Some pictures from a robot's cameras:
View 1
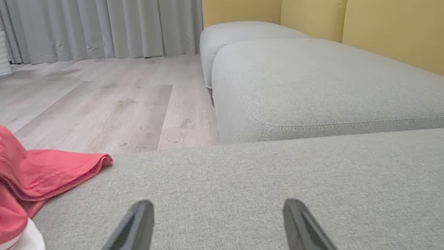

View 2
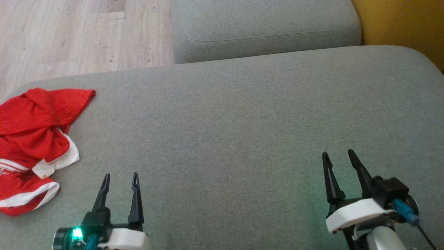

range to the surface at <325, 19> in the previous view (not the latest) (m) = 1.81
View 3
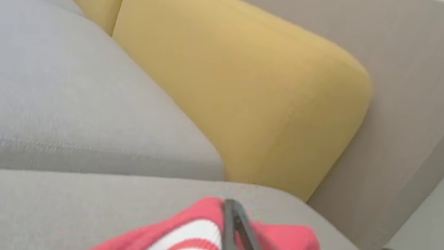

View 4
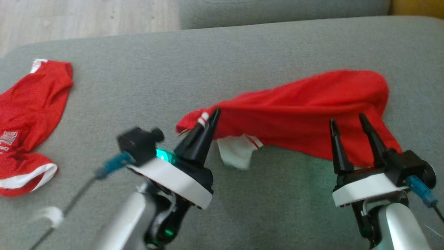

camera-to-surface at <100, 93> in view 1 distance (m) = 2.28
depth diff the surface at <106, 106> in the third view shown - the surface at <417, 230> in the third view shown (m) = -0.27
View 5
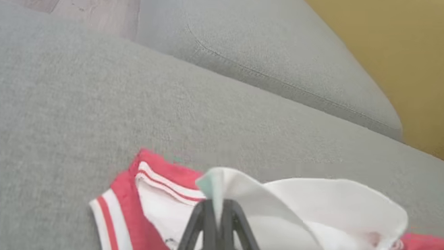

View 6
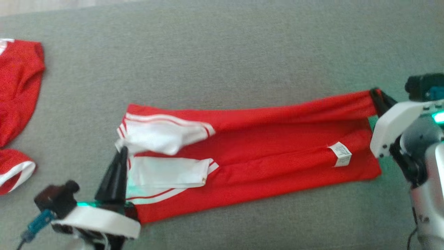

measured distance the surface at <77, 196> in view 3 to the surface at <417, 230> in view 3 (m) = 0.98
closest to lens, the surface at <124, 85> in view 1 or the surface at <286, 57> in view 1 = surface at <286, 57> in view 1
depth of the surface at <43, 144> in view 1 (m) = 1.45
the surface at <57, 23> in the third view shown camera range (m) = 1.09
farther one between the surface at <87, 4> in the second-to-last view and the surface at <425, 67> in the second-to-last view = surface at <87, 4> in the second-to-last view
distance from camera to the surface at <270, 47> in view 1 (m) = 1.31
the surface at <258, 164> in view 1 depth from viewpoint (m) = 0.36
